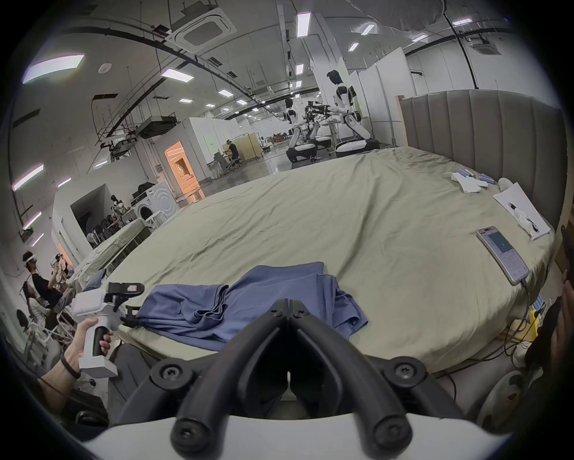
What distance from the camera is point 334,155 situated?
353.2cm

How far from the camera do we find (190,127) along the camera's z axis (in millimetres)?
5541

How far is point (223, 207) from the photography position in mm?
941

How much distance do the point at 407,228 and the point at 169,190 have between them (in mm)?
3355

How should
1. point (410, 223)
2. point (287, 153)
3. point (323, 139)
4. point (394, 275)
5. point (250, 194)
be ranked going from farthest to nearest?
point (323, 139) → point (287, 153) → point (250, 194) → point (410, 223) → point (394, 275)

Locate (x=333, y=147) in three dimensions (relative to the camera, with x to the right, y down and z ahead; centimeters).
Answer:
(133.2, -236.3, 441.1)

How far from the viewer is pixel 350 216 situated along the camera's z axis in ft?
1.586

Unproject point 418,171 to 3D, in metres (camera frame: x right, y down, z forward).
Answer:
(0.611, -0.270, 0.602)

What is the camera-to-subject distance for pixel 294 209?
63.2 centimetres

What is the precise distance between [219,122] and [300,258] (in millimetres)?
9043

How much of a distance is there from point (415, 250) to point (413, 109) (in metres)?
1.044

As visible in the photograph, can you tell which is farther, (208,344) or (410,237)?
(410,237)

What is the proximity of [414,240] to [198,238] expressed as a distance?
0.780m

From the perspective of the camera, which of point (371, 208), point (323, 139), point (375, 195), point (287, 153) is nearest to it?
point (371, 208)

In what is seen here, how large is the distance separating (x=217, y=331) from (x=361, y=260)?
31.9 centimetres

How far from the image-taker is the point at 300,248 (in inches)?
16.99

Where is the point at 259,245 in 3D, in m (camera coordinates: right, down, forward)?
(-0.080, 0.045, 0.497)

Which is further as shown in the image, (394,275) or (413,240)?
(413,240)

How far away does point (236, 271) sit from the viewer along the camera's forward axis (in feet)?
1.395

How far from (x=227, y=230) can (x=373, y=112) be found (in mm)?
4249

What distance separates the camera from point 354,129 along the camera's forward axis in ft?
7.193

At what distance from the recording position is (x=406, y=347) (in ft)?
0.538

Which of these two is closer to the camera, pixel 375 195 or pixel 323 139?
pixel 375 195
